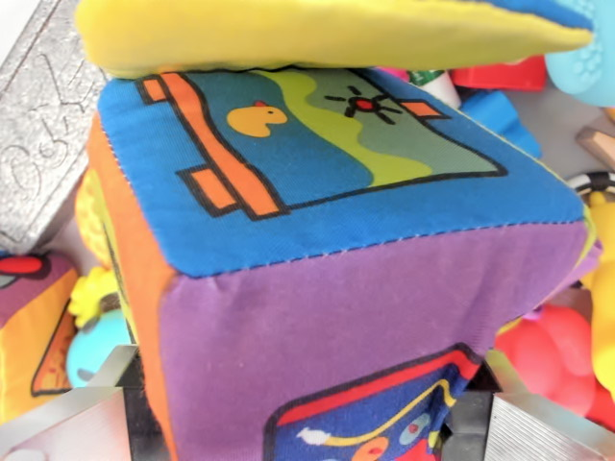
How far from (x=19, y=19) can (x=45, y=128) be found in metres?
0.05

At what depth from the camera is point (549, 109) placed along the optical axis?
231mm

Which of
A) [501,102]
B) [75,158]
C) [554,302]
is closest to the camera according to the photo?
[501,102]

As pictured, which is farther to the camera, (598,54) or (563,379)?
(563,379)

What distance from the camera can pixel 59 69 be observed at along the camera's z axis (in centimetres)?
20.5

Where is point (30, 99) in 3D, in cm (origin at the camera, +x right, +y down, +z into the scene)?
(-12.1, -5.6, 20.9)

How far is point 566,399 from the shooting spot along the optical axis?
0.23 m

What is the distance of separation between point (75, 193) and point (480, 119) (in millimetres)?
183

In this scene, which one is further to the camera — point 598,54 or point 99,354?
point 99,354

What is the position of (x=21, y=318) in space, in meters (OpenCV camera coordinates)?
(-0.125, 0.037, 0.208)

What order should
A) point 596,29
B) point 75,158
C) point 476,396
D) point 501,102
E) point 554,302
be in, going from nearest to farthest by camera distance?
point 476,396 → point 596,29 → point 501,102 → point 75,158 → point 554,302

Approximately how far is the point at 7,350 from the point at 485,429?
18.8cm

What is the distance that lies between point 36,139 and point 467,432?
0.683 ft

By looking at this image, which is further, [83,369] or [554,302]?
[554,302]

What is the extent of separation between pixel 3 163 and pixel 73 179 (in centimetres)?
3.1

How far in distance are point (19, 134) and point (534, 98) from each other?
233 mm

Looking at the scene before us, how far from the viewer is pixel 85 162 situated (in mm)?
216

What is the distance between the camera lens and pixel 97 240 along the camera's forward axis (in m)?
0.22

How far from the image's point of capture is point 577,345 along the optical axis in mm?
217

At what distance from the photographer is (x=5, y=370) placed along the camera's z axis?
0.20 m

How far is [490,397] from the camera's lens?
9.2cm

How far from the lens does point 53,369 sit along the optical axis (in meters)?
0.24

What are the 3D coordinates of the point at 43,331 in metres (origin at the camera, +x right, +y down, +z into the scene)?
(-0.126, 0.046, 0.227)
